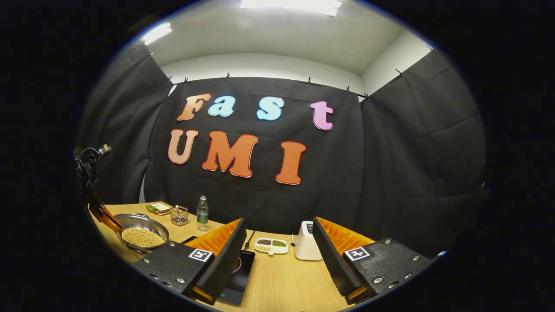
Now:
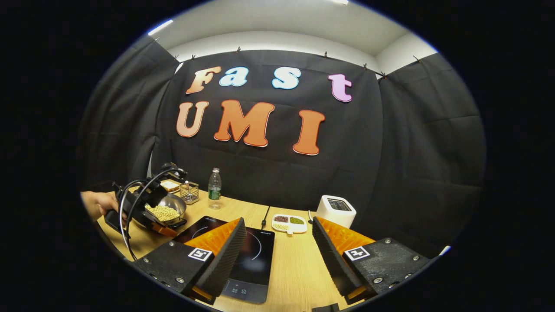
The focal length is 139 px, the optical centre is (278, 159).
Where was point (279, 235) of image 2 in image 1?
[260, 255]
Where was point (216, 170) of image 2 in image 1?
[203, 198]
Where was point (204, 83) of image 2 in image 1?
[194, 111]
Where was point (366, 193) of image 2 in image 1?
[350, 217]
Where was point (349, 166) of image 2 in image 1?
[330, 193]
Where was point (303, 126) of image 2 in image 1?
[285, 157]
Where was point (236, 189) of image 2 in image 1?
[221, 217]
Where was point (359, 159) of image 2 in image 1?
[341, 185]
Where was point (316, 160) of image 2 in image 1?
[298, 189]
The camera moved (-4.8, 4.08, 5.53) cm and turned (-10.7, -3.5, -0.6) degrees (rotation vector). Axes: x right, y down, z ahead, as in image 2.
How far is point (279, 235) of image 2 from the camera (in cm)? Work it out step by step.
In image 1: (260, 255)
Lens distortion: too large to triangulate
Estimated depth ≈ 43.6 cm
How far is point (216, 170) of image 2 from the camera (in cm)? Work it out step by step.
In image 1: (203, 198)
Lens distortion: too large to triangulate
Estimated depth ≈ 57.0 cm
